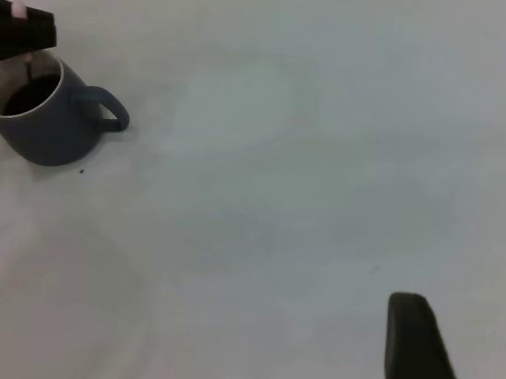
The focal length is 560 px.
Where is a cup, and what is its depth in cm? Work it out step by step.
Location: (52, 122)
Edge pixels: (22, 156), (76, 76)
Apparent size = √((76 - 22)² + (156 - 76)²) = 97 px
Actual size ≈ 9.4 cm
Depth = focal length × actual size / apparent size = 560 × 9.4 / 97 = 54.3 cm
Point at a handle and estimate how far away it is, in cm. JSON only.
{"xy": [90, 94], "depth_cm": 53.0}
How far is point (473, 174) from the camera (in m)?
0.529
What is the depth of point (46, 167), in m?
0.571
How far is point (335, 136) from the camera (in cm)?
56.3
